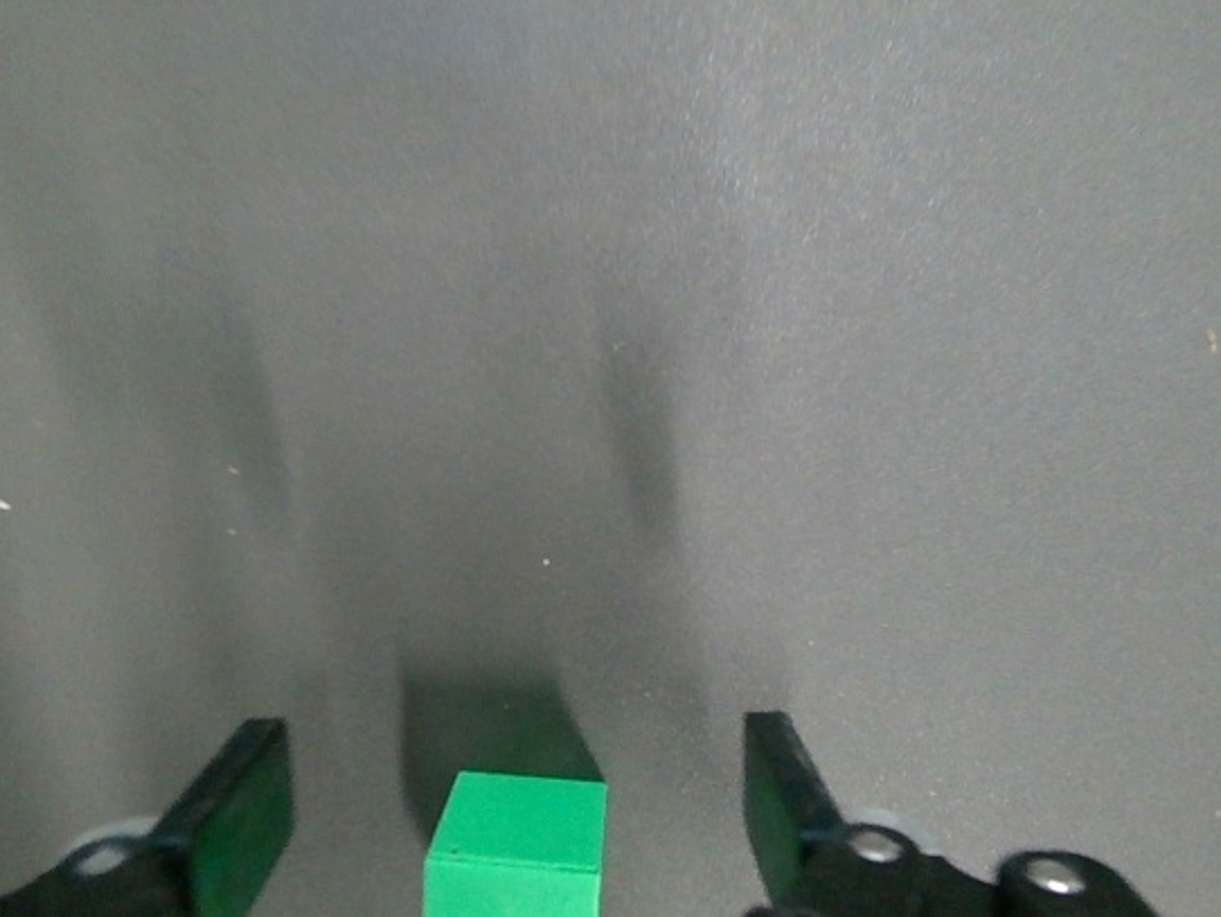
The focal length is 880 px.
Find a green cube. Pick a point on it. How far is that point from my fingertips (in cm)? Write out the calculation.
Where the fingertips would meet: at (519, 781), depth ≈ 16.4 cm
Green cube: at (514, 857), depth ≈ 17.3 cm
Forward = object depth − fingertip depth = 17.3 − 16.4 = 0.9 cm
Right of the fingertips ≈ -0.2 cm
Down from the fingertips ≈ 1.9 cm
Total distance = √(forward² + right² + down²) = √(0.9² + (-0.2)² + 1.9²) = 2.1 cm
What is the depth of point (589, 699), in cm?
20.1
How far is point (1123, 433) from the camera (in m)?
0.185
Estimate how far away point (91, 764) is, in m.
0.210
